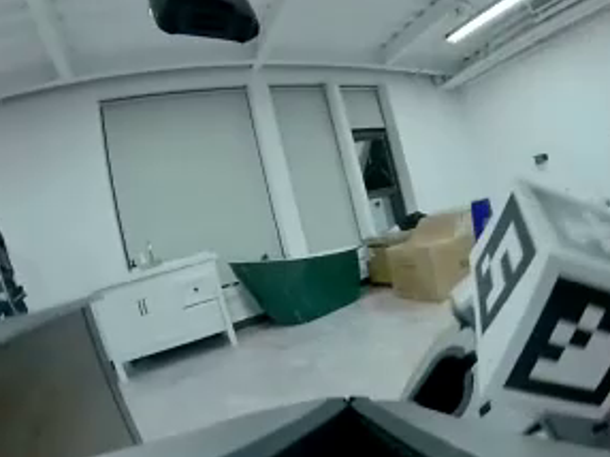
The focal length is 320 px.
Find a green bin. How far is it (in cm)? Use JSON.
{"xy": [299, 282], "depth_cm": 276.6}
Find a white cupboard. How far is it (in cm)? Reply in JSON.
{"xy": [163, 308], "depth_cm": 237.2}
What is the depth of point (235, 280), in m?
3.258
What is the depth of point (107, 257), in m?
2.642
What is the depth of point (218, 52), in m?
2.958
